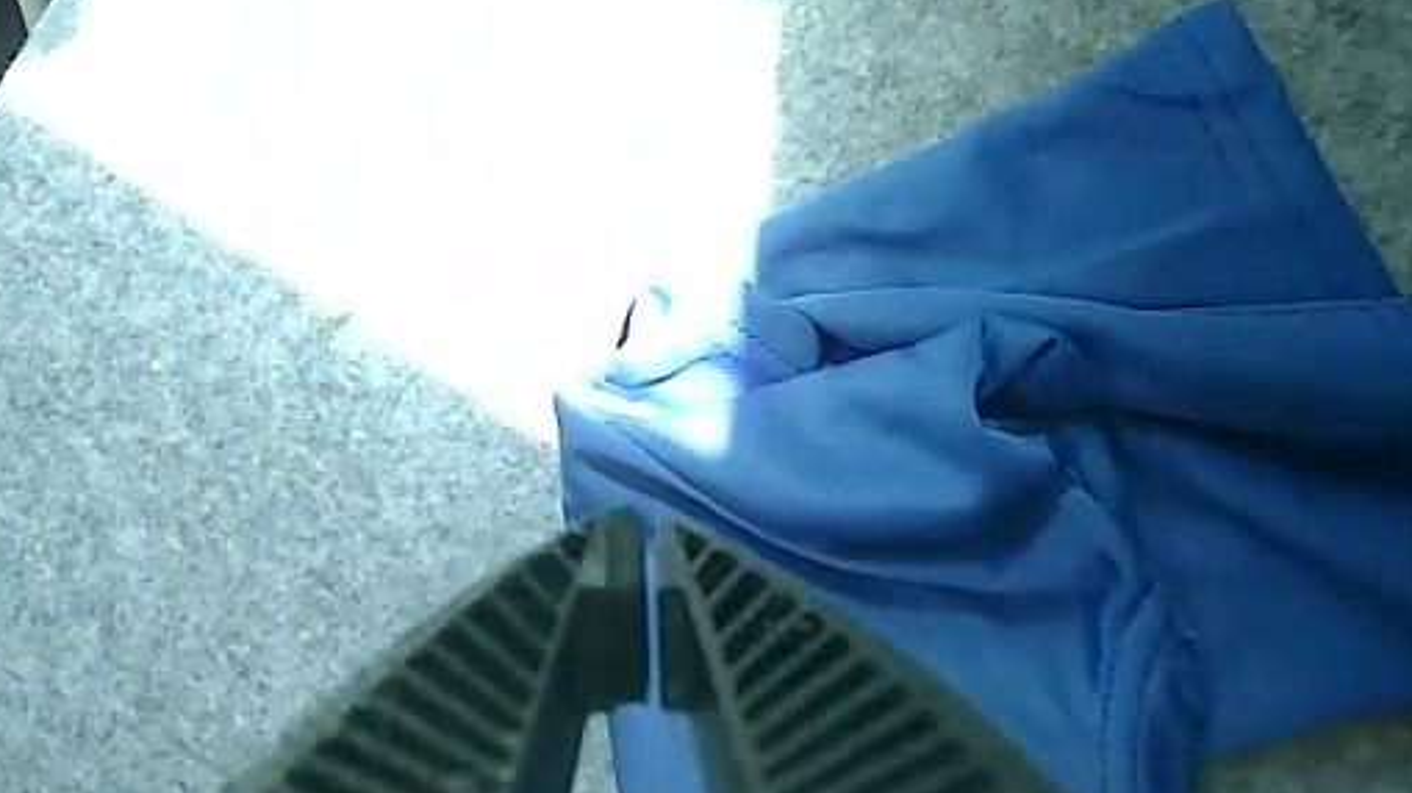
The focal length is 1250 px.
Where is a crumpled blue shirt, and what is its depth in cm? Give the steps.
Location: (1133, 425)
Edges: (895, 161), (1209, 751)
Apparent size = √((1209 − 895)² + (751 − 161)²) = 668 px
Real size ≈ 15.1 cm
Distance = focal length × real size / apparent size = 1250 × 15.1 / 668 = 28.3 cm
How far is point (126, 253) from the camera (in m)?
0.351
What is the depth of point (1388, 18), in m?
0.296
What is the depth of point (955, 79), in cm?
31.3
